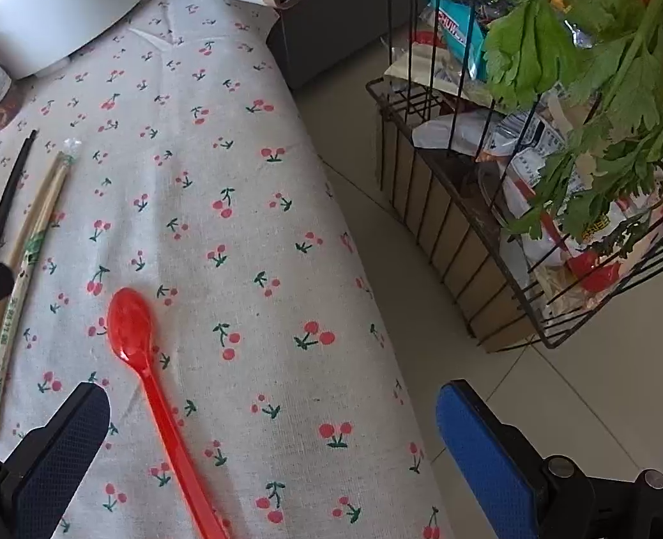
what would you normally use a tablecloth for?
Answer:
it's used to cover and protect a table.
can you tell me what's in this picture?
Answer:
a robot gripper is over a table with a cherry-print cloth holding a red spoon and some long thin items, with a wire basket of packets and leafy greens beside it.
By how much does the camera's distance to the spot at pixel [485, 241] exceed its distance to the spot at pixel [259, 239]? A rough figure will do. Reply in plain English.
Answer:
Something like 110 mm.
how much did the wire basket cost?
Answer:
can't tell from the photo
